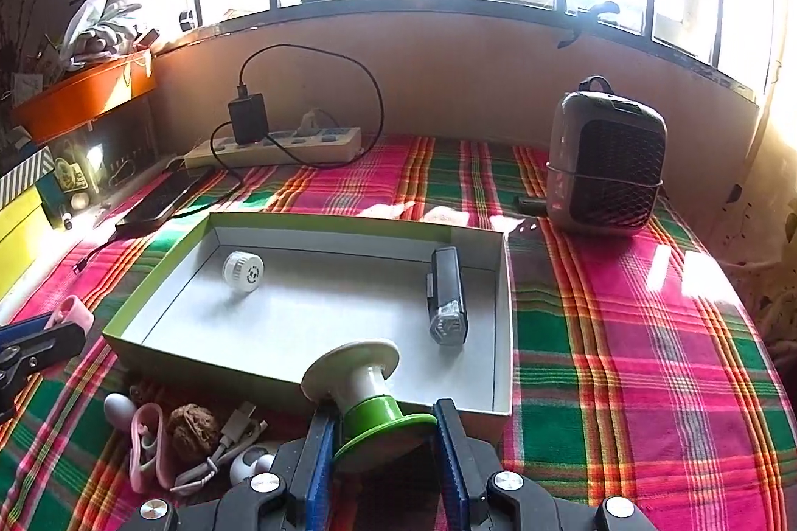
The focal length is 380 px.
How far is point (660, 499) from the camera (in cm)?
14.0
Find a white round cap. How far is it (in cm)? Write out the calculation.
Pixel: (242, 270)
Endpoints: (235, 292), (249, 252)
Span in the image = √((249 − 235)² + (292 − 252)²) = 42 px
True span ≈ 3.0 cm
Distance = focal length × true span ÷ span in the image = 380 × 3.0 ÷ 42 = 27.1 cm
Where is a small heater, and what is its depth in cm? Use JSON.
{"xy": [603, 165], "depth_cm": 25.6}
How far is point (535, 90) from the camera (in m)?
0.427
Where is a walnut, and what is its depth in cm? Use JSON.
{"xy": [194, 430], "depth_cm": 15.5}
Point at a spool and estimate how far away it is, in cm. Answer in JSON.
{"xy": [362, 384], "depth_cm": 11.1}
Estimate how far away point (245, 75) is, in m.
0.477
